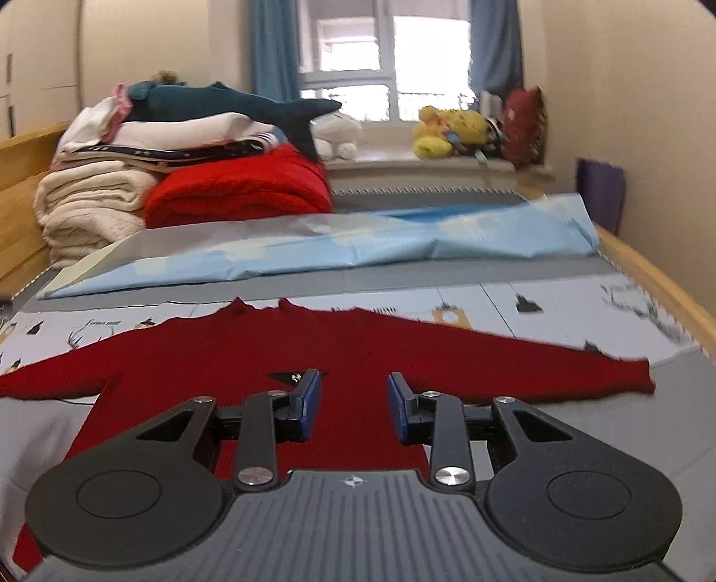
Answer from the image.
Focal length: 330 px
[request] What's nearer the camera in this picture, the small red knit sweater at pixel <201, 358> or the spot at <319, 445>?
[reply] spot at <319, 445>
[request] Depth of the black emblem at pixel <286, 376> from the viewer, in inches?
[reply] 17.7
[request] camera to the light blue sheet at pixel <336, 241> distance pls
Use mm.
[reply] 865
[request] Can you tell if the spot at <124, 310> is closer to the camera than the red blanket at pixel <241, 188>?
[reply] Yes.
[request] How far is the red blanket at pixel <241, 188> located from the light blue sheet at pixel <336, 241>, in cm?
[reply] 29.5
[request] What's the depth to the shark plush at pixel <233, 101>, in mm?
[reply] 915
